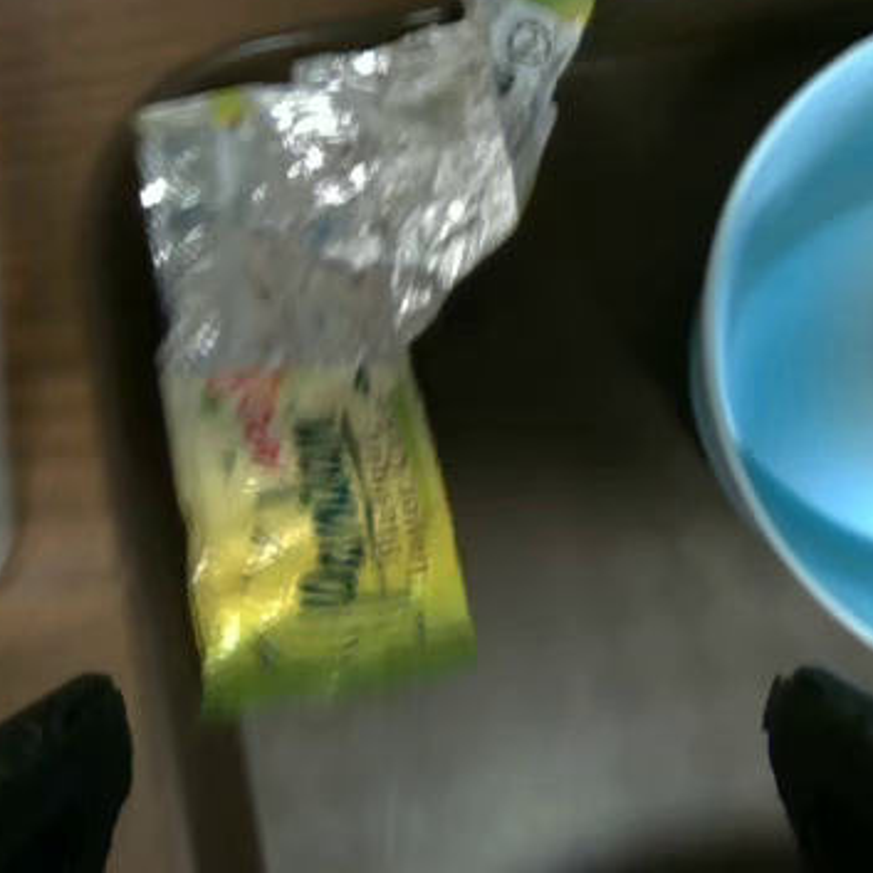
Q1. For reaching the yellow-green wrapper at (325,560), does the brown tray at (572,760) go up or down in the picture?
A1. Up.

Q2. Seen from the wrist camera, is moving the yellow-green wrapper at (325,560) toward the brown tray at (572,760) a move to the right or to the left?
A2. Right.

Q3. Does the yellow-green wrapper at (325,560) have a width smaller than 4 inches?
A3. Yes.

